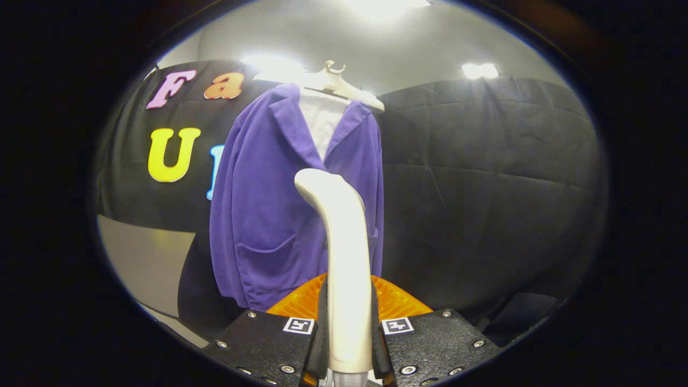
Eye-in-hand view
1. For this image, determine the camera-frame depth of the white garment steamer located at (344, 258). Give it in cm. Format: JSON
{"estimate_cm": 11.0}
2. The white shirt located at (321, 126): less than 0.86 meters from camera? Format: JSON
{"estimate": true}
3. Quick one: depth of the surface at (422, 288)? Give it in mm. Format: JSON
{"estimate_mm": 683}
